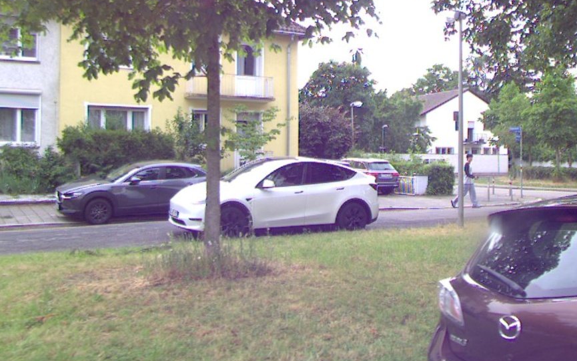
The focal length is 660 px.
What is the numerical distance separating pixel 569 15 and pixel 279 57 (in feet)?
56.1

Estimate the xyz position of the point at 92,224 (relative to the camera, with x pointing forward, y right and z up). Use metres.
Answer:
(16.17, -4.73, -1.00)

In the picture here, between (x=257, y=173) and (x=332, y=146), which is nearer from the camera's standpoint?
(x=257, y=173)

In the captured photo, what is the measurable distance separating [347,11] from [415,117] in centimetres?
6239

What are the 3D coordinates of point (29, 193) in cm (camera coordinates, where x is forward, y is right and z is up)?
(2151, -830, -37)

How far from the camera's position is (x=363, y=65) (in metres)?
57.5

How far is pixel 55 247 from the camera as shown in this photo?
10.6 m

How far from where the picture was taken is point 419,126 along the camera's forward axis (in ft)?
208

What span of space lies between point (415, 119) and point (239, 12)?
61.3 metres

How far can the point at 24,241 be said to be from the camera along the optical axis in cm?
1285

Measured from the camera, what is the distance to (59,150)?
22.2 meters

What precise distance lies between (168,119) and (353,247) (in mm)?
17257

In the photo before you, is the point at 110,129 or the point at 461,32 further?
the point at 110,129

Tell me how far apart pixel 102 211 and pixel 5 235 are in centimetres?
411

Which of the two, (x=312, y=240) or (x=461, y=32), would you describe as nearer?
(x=312, y=240)

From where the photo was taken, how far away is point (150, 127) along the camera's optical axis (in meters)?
22.2

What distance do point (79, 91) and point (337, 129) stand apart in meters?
16.2

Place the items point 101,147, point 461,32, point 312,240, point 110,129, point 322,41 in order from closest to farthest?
point 322,41 < point 312,240 < point 461,32 < point 110,129 < point 101,147

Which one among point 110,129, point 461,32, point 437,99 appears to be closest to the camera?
point 461,32

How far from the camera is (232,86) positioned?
27.5 m

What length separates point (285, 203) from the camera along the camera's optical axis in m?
13.7

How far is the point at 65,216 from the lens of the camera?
58.2 ft

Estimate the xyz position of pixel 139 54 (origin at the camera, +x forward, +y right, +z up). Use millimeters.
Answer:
(9709, -2191, 1796)
